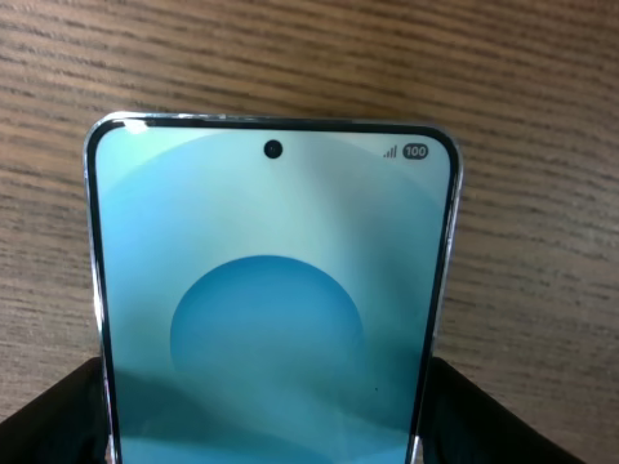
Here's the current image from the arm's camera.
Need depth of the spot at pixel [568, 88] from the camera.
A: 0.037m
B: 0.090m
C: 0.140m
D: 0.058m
B
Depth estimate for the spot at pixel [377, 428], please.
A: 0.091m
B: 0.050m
A
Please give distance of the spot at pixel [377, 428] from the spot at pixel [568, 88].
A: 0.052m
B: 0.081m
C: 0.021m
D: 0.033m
B
